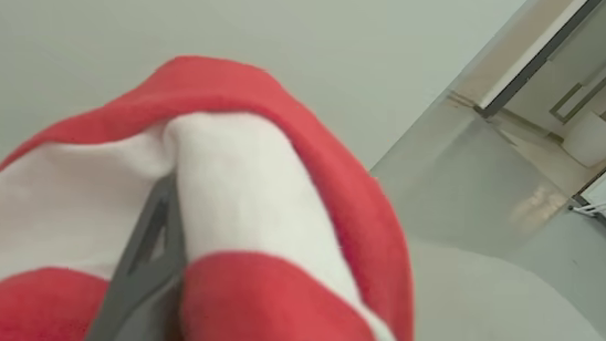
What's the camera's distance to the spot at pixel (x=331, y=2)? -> That's 76.9cm.
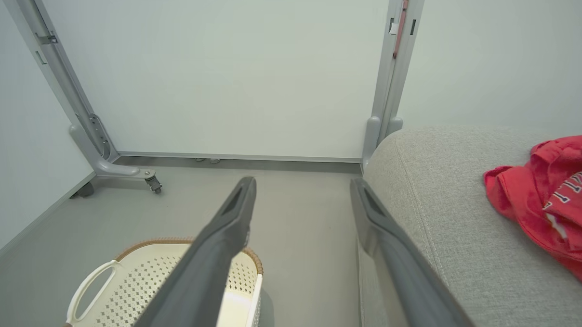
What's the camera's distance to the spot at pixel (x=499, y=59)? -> That's 59.3cm.
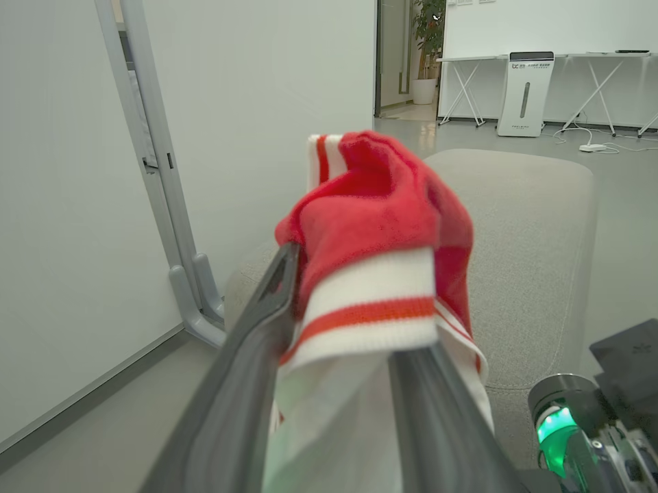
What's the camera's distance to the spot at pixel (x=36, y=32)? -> That's 48.3cm.
